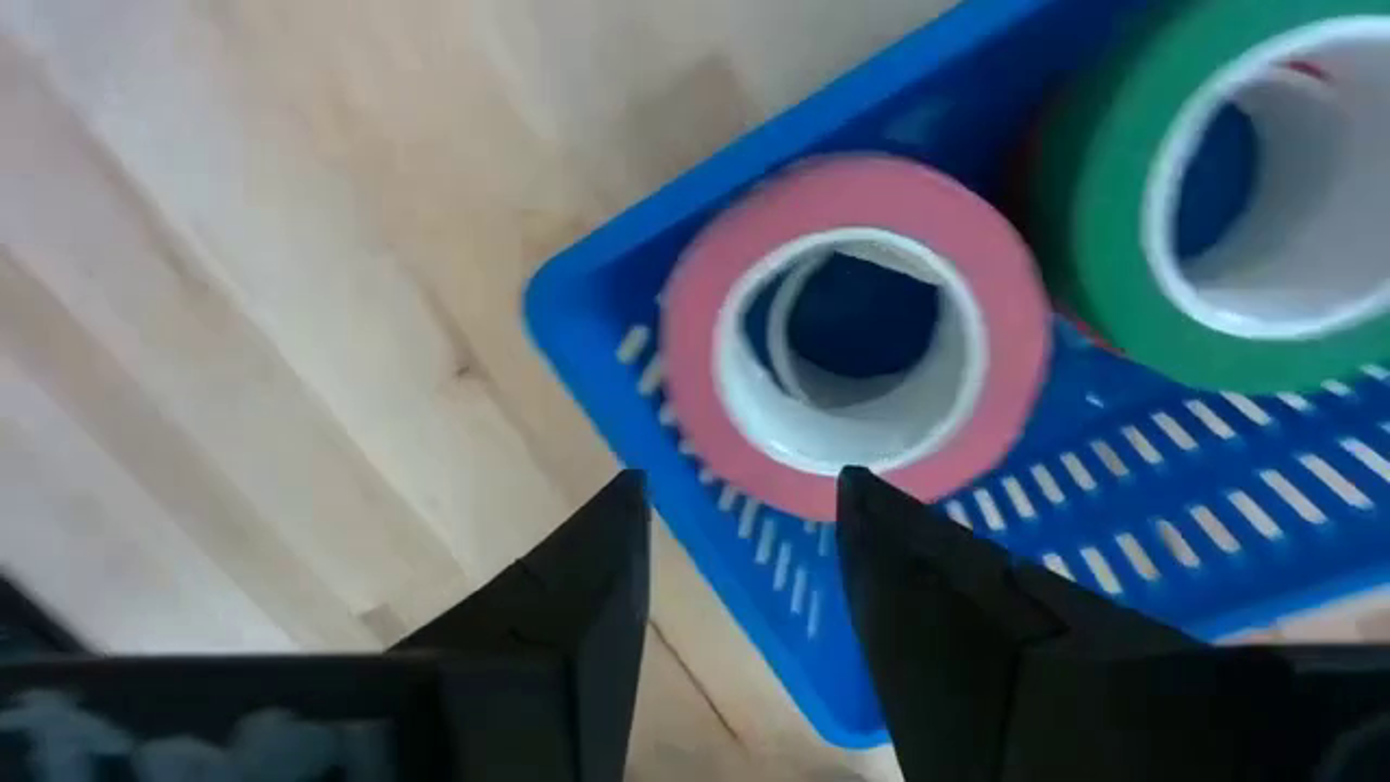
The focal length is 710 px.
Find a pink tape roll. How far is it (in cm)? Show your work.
Location: (924, 424)
Edge pixels: (668, 371), (1043, 295)
Apparent size = sqrt((1043 - 668)^2 + (371 - 295)^2) = 383 px
True size ≈ 6.3 cm
Distance from the camera = focal length * true size / apparent size = 710 * 6.3 / 383 = 11.7 cm
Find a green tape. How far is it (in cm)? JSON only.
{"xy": [1108, 127], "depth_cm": 9.9}
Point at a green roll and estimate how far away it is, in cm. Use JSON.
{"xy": [1252, 318], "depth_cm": 10.9}
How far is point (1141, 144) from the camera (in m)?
0.10
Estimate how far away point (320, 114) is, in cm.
15.7
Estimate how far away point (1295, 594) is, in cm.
11.9
